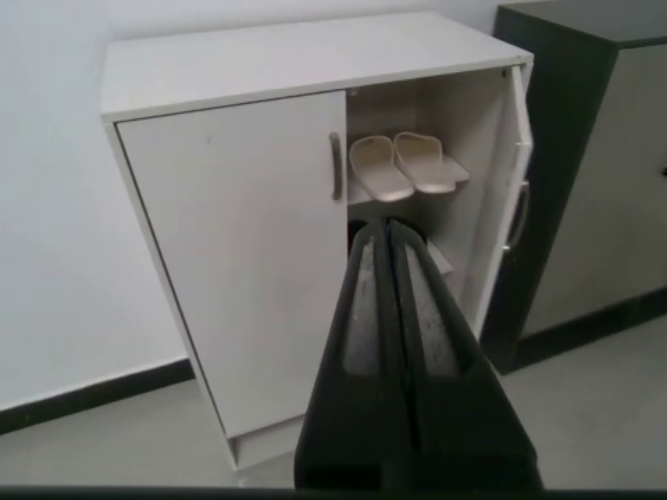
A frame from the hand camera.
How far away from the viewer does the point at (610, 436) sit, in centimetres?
102

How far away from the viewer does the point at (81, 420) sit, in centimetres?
104

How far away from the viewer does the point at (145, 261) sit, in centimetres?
88

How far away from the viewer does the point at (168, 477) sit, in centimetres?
94

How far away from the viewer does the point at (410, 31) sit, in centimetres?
65

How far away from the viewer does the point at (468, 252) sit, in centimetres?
80

